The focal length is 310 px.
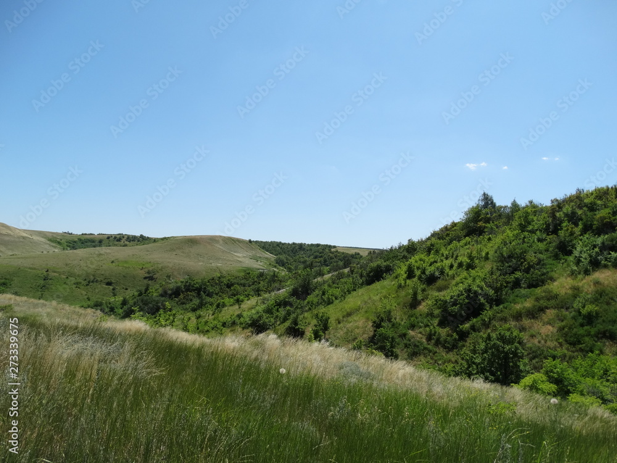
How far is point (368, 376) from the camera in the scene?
606 cm

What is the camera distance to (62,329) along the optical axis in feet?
17.6

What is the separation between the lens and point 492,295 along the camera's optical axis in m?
18.4

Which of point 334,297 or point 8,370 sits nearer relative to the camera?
point 8,370

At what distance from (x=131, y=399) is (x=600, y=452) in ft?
15.5

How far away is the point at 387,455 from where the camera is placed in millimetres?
2441

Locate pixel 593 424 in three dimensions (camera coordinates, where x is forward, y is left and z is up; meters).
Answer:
(4.44, -4.14, -2.80)

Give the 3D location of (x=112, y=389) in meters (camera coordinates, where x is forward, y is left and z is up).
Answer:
(2.73, 1.75, -1.41)

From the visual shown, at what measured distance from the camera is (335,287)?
33625 millimetres

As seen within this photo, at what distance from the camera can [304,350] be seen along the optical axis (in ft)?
24.5

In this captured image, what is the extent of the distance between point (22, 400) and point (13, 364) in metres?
1.02

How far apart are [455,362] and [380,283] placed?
13521mm

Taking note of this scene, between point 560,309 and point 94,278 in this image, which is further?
point 94,278

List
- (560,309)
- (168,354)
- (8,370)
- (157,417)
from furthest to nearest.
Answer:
(560,309)
(168,354)
(8,370)
(157,417)

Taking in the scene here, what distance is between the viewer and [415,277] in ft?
81.3

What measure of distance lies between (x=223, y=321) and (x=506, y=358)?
92.5ft

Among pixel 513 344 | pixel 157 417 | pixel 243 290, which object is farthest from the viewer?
pixel 243 290

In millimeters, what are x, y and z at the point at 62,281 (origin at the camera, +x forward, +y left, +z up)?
(73438, 59138, -11916)

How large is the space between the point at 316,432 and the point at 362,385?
2128 mm

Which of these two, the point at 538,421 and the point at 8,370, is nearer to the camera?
the point at 8,370

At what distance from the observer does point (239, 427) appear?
8.07 ft

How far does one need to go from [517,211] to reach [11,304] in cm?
3608

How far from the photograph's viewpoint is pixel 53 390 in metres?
2.49
